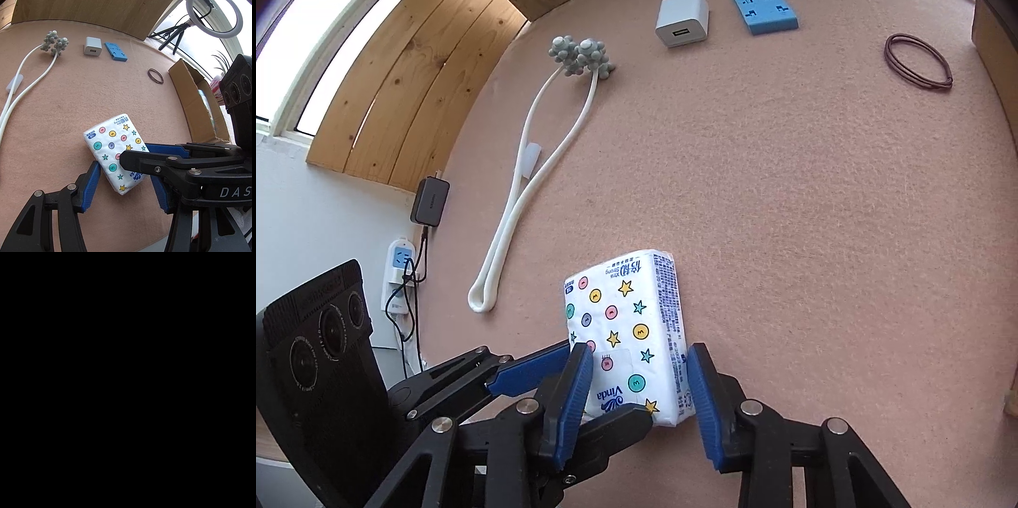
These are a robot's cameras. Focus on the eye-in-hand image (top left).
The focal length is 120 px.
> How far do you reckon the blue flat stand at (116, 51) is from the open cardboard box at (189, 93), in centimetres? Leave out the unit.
20.3
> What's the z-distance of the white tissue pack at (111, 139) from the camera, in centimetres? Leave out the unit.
11.2
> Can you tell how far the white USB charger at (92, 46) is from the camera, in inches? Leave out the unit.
7.4
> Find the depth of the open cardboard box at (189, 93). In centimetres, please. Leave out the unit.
26.0
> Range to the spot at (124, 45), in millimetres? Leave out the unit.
287
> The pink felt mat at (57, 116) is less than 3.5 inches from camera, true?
no
